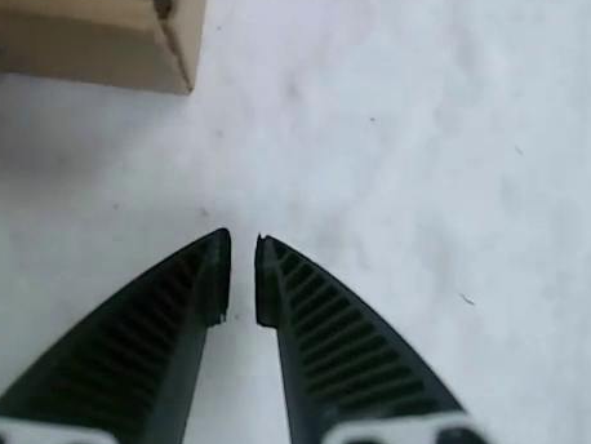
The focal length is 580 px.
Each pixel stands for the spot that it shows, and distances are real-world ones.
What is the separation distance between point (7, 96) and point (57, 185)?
0.03 m

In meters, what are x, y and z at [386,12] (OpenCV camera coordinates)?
(0.027, -0.063, 0.173)

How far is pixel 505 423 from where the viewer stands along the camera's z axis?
0.562 ft

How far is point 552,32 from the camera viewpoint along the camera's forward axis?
17.8 centimetres

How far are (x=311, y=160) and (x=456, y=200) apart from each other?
0.04 meters

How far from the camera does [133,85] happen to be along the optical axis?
155 millimetres

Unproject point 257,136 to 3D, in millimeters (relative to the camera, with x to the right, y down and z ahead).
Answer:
(-11, -25, 167)

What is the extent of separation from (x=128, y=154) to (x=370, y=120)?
71mm

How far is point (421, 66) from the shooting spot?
0.17m

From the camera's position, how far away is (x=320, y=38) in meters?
0.17

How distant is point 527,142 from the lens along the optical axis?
176 mm

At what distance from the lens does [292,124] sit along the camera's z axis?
0.17 m

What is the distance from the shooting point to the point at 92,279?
16.0cm

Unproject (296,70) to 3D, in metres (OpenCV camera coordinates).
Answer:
(0.000, -0.045, 0.169)

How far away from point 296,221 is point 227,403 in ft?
0.18

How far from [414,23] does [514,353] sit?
10.1 centimetres

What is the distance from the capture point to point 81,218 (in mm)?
160

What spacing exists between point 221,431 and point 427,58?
12.3cm
